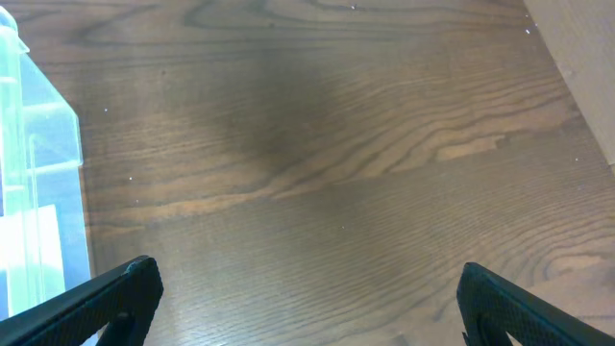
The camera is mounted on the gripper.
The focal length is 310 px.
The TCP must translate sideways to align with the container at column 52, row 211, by 0.26 m to the left.
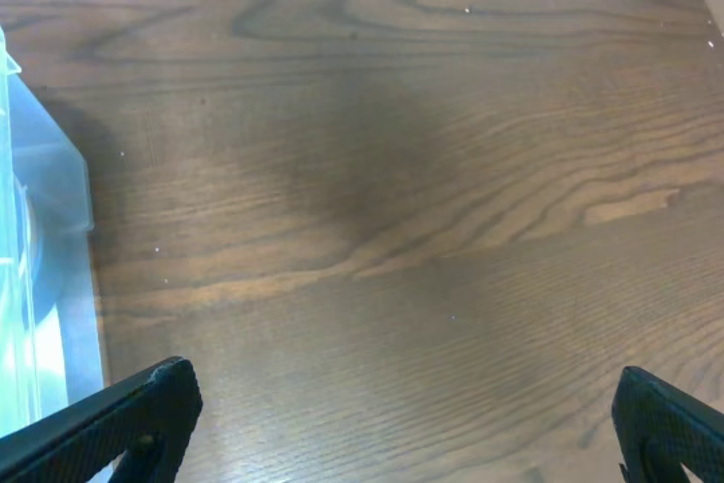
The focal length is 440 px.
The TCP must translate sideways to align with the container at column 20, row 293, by 0.18 m to the left.
